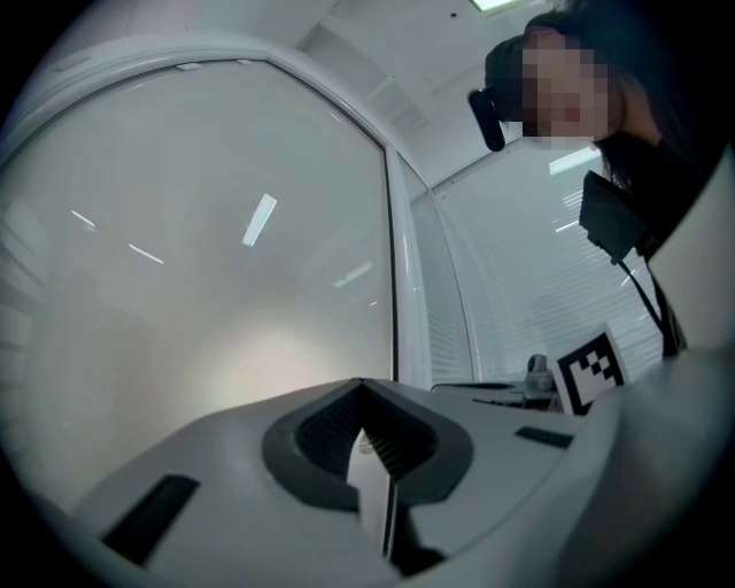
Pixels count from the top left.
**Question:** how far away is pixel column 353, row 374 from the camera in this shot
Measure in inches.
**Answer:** 12.1 in

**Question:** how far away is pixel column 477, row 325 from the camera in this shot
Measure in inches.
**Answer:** 27.0 in

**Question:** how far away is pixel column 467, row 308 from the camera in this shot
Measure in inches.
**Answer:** 28.8 in

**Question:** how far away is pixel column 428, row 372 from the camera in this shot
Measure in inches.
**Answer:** 13.2 in

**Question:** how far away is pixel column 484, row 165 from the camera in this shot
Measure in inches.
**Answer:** 33.5 in

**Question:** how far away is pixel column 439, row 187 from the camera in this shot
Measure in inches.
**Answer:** 42.6 in

